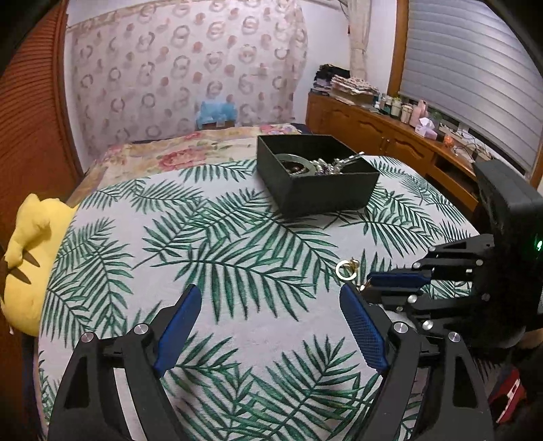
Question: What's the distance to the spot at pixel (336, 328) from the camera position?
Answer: 0.152 m.

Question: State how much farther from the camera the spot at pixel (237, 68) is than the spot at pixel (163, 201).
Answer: 1.251 m.

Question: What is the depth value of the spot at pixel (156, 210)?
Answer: 0.235 m.

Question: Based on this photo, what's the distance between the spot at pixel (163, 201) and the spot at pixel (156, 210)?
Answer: 0.019 m.

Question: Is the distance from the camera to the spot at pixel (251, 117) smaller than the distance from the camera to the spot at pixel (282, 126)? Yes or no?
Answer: No.

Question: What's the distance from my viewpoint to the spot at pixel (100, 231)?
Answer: 0.200 m.

